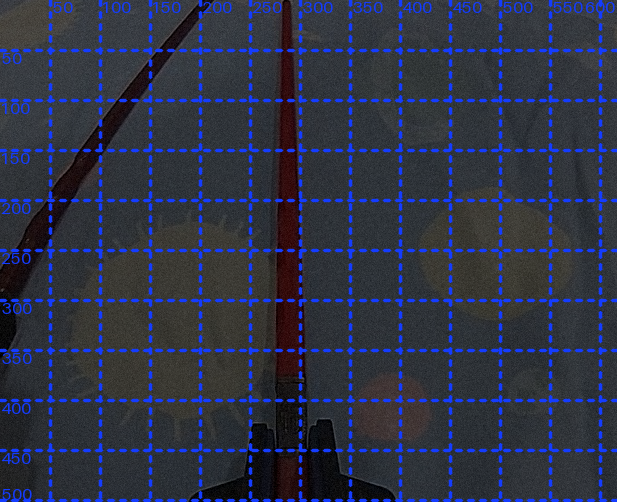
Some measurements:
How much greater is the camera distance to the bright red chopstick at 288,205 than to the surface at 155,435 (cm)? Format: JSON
{"result_cm": 4.2}
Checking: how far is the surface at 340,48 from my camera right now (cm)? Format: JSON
{"result_cm": 22.9}
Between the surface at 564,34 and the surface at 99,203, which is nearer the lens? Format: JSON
{"result": "surface at 99,203"}
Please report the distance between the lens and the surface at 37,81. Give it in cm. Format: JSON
{"result_cm": 24.2}
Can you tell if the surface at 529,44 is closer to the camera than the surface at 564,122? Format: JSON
{"result": false}
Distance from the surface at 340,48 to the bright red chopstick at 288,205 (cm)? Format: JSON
{"result_cm": 9.5}
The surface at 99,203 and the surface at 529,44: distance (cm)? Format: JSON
{"result_cm": 18.8}
